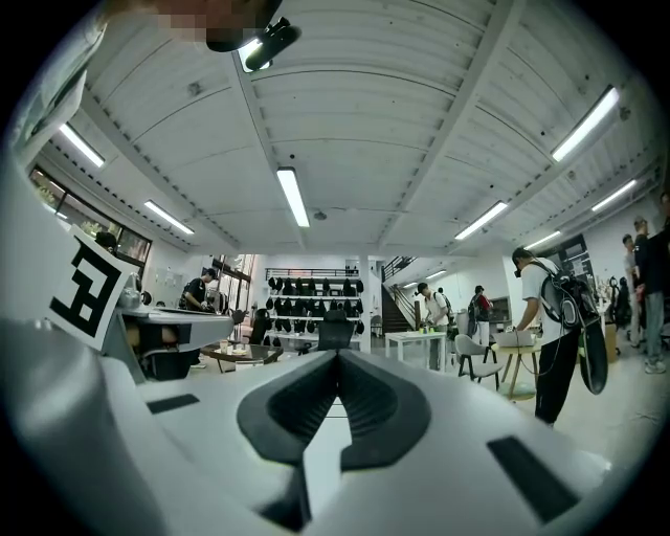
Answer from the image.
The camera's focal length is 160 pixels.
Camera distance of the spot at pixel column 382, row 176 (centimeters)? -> About 196 cm.
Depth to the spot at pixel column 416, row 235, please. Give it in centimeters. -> About 353 cm.
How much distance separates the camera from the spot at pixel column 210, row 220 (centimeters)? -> About 280 cm.
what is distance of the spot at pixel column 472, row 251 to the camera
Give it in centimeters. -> About 394 cm.
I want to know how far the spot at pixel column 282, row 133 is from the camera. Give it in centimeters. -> About 134 cm.
